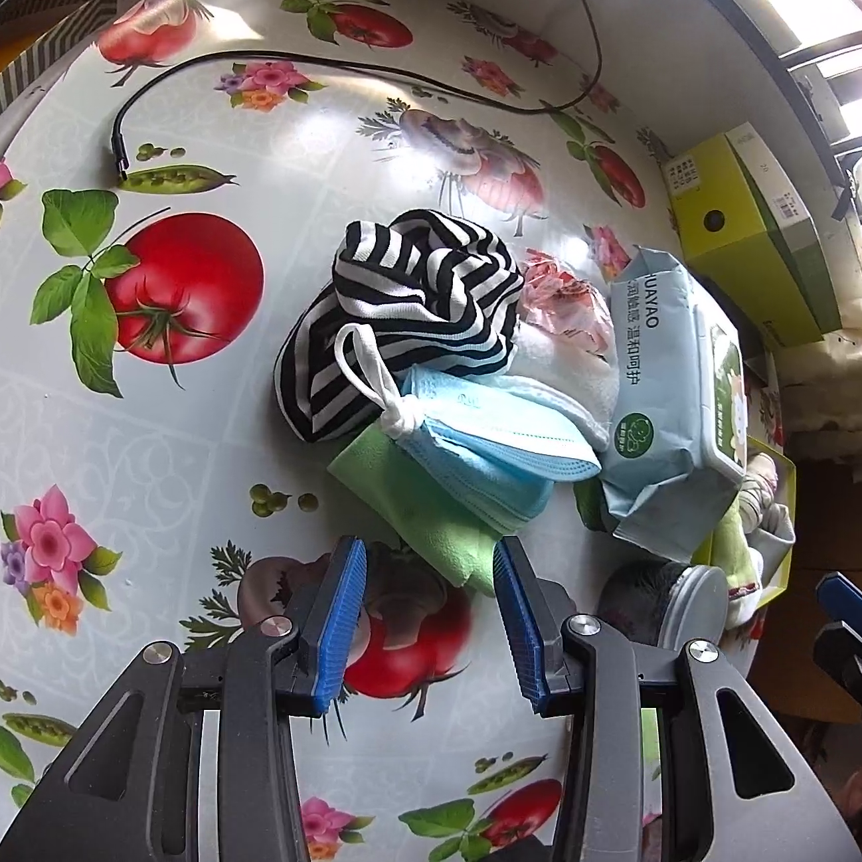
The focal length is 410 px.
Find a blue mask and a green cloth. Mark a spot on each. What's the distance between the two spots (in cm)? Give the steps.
Blue mask: pixel (496, 449), depth ≈ 13.4 cm
Green cloth: pixel (445, 533), depth ≈ 14.4 cm
Offset across the image ≈ 3.4 cm
Depth offset = 14.4 - 13.4 = 1.0 cm
Straight-line distance = √(offset across the image² + depth offset²) = √(3.4² + 1.0²) = 3.5 cm
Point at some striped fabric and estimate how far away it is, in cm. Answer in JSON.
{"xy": [433, 281], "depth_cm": 12.4}
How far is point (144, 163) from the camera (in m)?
0.119
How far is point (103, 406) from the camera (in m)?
0.116
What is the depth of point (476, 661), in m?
0.175
